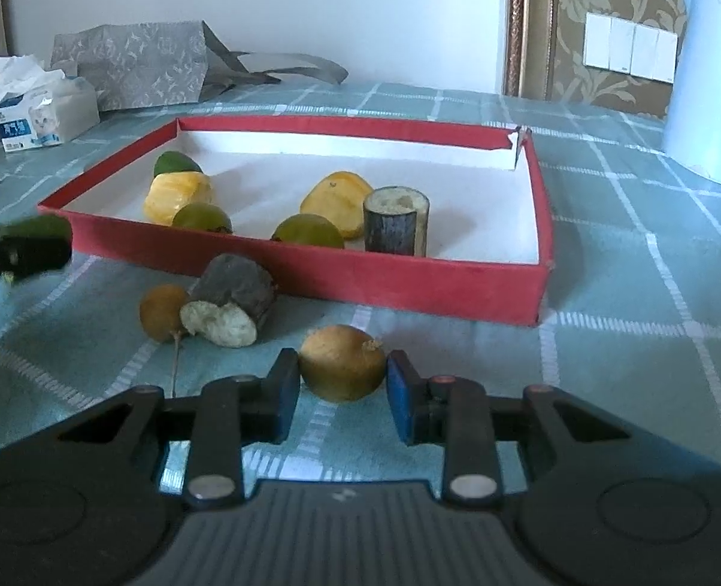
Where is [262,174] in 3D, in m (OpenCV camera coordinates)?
(-0.078, -0.094, 0.341)

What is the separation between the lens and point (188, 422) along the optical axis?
0.086 metres

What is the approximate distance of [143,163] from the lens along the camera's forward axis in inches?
13.68

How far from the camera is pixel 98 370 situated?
0.180 meters

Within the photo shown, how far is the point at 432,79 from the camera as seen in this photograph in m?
0.748

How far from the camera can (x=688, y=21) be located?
336 mm

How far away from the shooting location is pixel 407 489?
0.059 metres

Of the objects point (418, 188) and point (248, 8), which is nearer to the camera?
point (418, 188)

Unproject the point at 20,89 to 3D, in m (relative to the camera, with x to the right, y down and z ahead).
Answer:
(-0.460, -0.263, 0.425)

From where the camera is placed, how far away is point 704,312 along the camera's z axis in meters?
0.204

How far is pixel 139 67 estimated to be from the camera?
1.696ft

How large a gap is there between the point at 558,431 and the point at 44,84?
25.08 inches

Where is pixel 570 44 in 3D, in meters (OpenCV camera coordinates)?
(0.343, -0.387, 0.577)

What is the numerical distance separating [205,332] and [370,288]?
0.254 ft

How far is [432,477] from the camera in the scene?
0.145 m

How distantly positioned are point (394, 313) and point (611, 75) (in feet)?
2.144

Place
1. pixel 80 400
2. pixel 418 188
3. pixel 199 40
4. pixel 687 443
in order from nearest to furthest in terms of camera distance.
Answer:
pixel 687 443 < pixel 80 400 < pixel 418 188 < pixel 199 40

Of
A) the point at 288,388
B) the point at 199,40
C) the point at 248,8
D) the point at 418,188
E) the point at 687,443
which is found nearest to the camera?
the point at 288,388

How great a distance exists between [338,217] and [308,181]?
0.282 ft

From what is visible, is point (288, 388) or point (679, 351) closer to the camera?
point (288, 388)

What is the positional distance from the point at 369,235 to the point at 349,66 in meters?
0.661

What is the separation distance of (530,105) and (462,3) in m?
0.270

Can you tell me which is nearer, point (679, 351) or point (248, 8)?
point (679, 351)
